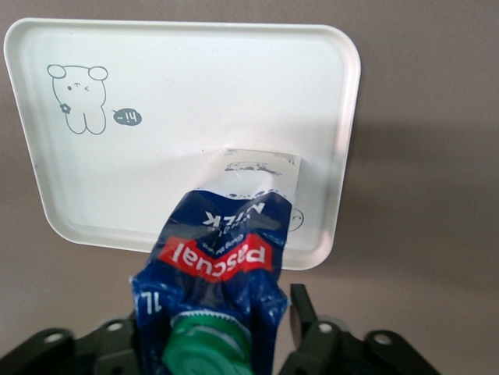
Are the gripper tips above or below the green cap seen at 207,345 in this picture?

above

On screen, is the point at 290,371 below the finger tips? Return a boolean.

true

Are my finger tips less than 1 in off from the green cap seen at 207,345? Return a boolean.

false

